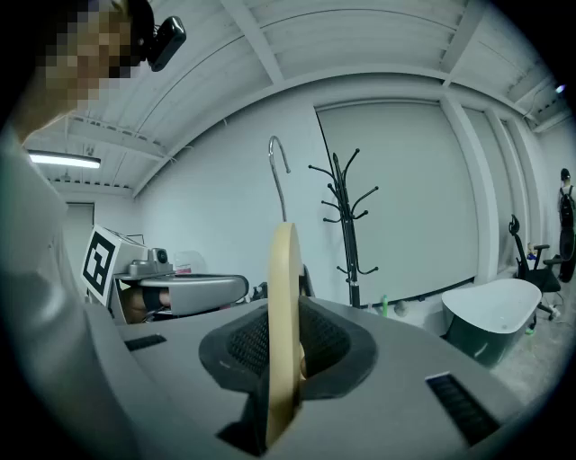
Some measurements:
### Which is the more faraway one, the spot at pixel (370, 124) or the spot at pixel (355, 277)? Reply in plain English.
The spot at pixel (370, 124) is further.

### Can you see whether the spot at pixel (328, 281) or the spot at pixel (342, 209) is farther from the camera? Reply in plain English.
The more distant is the spot at pixel (328, 281).

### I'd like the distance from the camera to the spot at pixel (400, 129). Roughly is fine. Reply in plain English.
The spot at pixel (400, 129) sits about 91 cm away.

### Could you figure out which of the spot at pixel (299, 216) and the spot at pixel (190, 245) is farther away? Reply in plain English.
The spot at pixel (190, 245) is further.

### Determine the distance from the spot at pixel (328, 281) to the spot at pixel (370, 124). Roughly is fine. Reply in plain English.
Looks like 150 cm.

